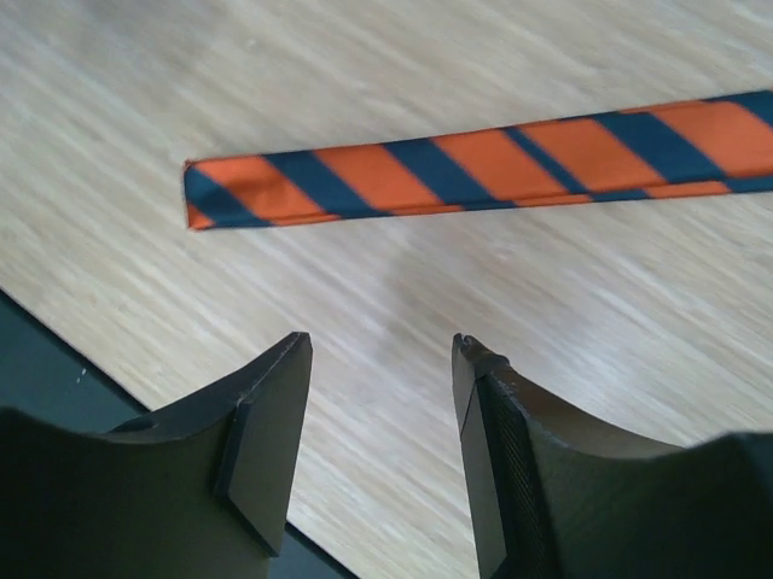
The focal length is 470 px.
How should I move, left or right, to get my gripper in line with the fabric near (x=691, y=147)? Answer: right
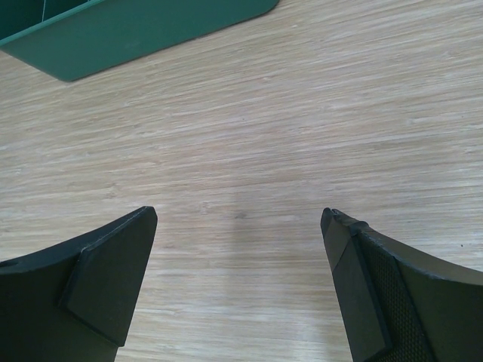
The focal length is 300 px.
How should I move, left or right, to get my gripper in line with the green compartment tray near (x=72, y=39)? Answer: left
